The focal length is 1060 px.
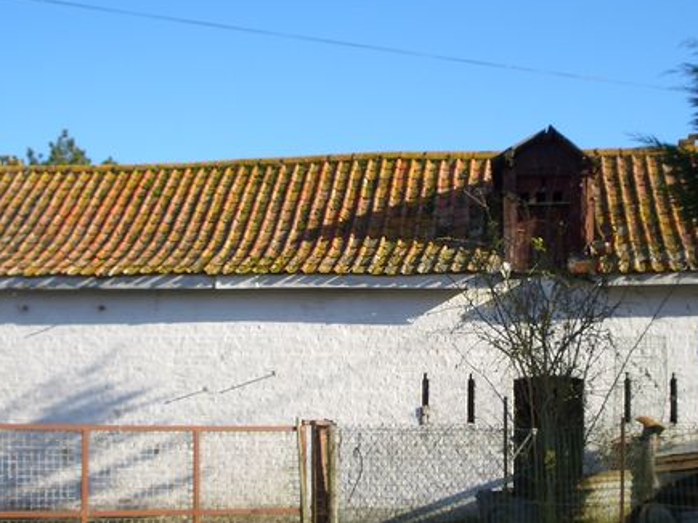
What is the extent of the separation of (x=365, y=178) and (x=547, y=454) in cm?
696

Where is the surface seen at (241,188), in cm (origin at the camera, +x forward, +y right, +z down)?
(1719, -172, -117)

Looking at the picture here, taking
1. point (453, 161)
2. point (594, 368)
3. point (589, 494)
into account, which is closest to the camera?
point (589, 494)

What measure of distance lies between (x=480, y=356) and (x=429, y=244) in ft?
5.79

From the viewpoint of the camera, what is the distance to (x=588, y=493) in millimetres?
11188

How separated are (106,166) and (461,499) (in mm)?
8917

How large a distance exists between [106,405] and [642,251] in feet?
25.6

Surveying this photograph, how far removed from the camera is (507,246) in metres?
14.7

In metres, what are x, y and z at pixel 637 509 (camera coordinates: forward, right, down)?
(11.48, 3.18, 2.73)

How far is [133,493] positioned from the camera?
14862 mm

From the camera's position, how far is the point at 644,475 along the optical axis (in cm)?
1178

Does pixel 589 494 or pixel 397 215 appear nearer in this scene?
pixel 589 494

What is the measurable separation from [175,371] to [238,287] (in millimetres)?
1537

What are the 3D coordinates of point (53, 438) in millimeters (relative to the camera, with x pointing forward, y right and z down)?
(15102, -4183, 2515)

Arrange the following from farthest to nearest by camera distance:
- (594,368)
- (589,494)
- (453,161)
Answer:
(453,161)
(594,368)
(589,494)

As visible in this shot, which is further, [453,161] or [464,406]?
[453,161]

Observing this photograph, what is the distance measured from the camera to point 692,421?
13.9 m

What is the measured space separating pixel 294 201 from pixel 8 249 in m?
4.33

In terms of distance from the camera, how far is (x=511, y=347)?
41.2 ft

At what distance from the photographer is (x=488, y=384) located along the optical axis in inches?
563

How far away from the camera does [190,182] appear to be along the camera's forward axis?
17.7 m

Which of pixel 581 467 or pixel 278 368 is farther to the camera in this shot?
pixel 278 368

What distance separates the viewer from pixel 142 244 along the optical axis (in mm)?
15854
